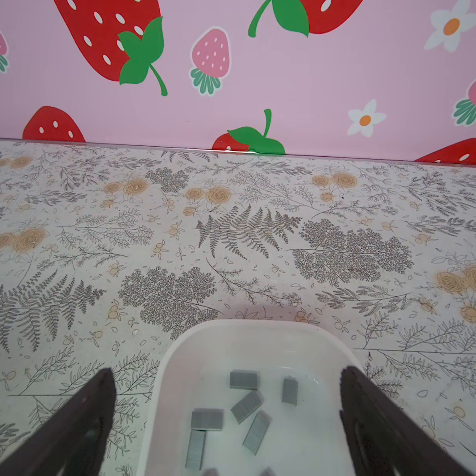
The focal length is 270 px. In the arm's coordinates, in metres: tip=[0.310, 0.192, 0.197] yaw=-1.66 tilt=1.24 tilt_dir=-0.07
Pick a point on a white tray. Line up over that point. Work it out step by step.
White tray: at (182, 370)
Where the gripper would land: (235, 456)
Error right in the picture ~ -0.045 m
Error up in the picture ~ 0.053 m
Picture right, in the arm's axes = (cos(yaw), sin(yaw)) = (cos(-1.66), sin(-1.66)) = (-0.089, -0.996)
Picture up, in the arm's axes = (-sin(yaw), cos(yaw)) = (0.996, -0.089)
Move = error right * picture right + error up * picture up = -0.045 * (-0.089, -0.996) + 0.053 * (0.996, -0.089) = (0.057, 0.040) m
Goal = tip + move = (0.310, 0.192) + (0.057, 0.040) = (0.367, 0.232) m
Distance to move = sqrt(0.057**2 + 0.040**2) = 0.070 m
Lined up already (within 0.02 m)? 0.070 >= 0.02, so no
